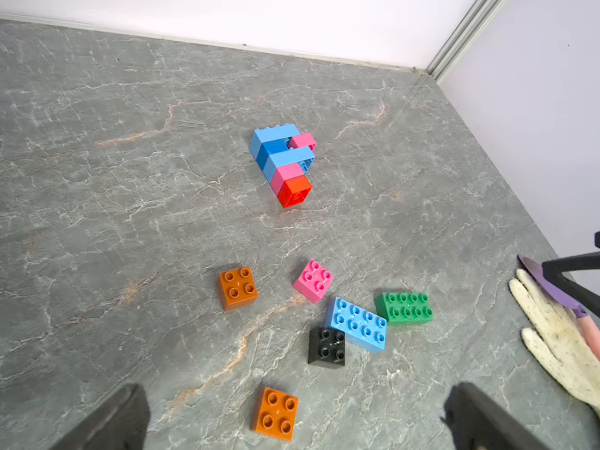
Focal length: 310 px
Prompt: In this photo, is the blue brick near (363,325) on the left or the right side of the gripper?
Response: right

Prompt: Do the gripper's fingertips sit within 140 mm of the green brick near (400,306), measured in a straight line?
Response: No.

